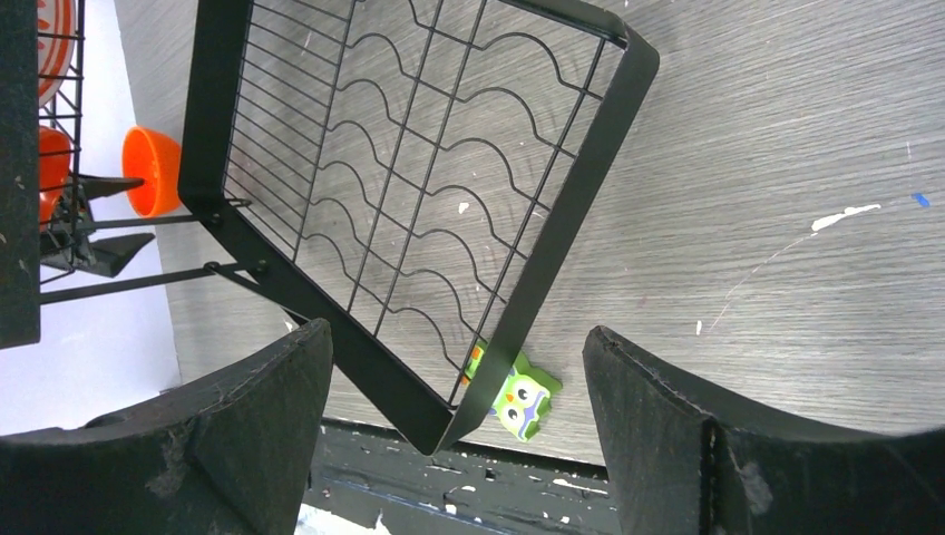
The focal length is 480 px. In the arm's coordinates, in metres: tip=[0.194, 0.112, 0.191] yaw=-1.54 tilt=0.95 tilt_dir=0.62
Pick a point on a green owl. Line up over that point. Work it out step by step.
Green owl: pixel (523, 400)
Where the gripper would land: (645, 271)
Offset right in the picture ≈ -0.076 m
Offset up in the picture ≈ -0.096 m
Picture right, in the arm's axes = (cos(yaw), sin(yaw)) = (cos(-1.54), sin(-1.54)) = (0.031, -1.000)
Picture up, in the arm's axes = (-sin(yaw), cos(yaw)) = (1.000, 0.031)
Move = offset right · picture right + offset up · picture up = -0.076 · (0.031, -1.000) + (-0.096) · (1.000, 0.031) = (-0.098, 0.073) m
Target = tip + move = (0.194, 0.112) + (-0.098, 0.073) = (0.096, 0.185) m
Distance to move = √((-0.098)² + 0.073²) = 0.122 m
Lined up already (within 0.02 m)? 0.122 ≥ 0.02, so no
